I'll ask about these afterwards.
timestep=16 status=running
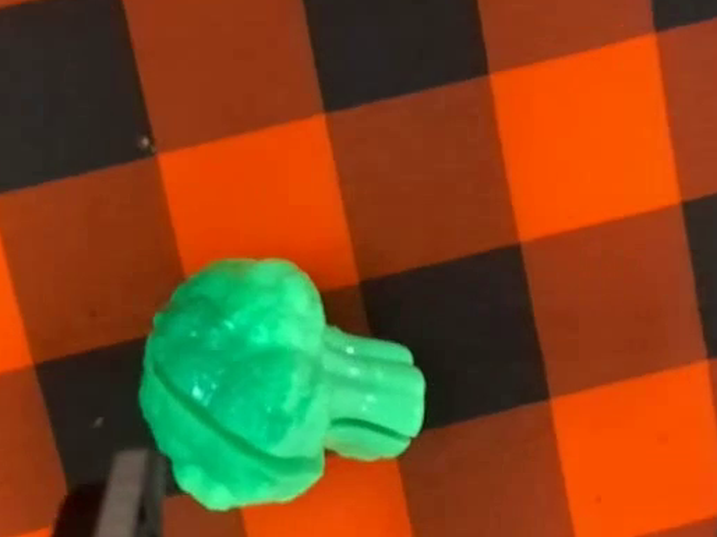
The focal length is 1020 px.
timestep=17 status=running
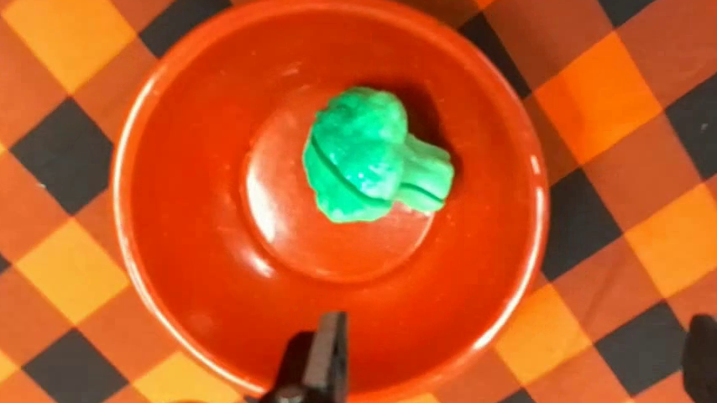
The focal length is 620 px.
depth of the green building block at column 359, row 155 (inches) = 8.8
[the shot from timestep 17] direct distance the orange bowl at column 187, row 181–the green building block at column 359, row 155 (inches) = 3.5
